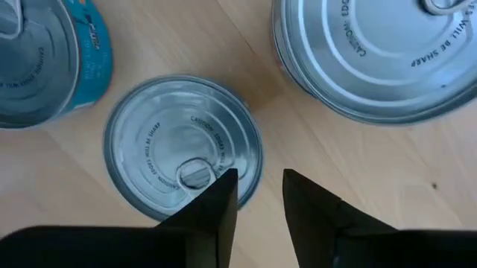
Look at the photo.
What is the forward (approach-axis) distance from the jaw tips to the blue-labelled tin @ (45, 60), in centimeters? Still 3.0 centimeters.
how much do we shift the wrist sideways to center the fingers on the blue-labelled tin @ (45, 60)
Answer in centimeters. Just about 10.9 centimeters left.
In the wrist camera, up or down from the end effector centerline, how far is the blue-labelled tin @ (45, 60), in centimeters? Approximately 5.0 centimeters up.
